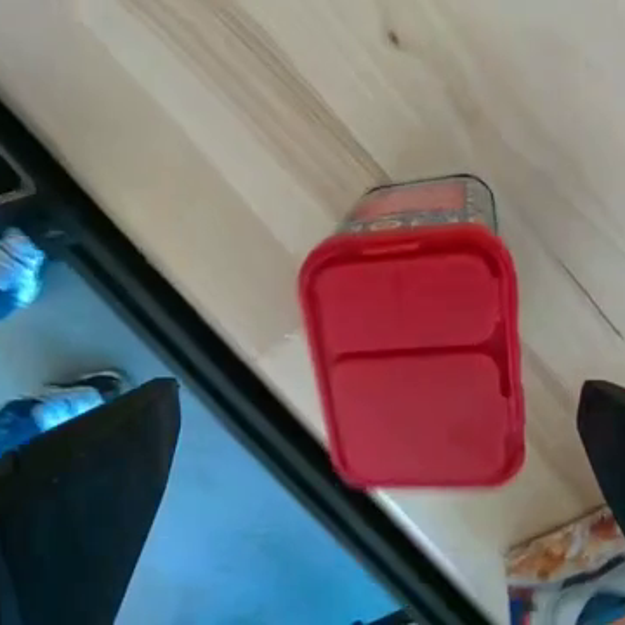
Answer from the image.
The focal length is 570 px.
**Question:** Before grasping the red container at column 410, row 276, what lateral and vertical alignment move is needed?
**Answer:** 0.6 cm right and 2.0 cm up

**Question:** how far ahead along the gripper direction is the red container
**Answer:** around 1.9 cm

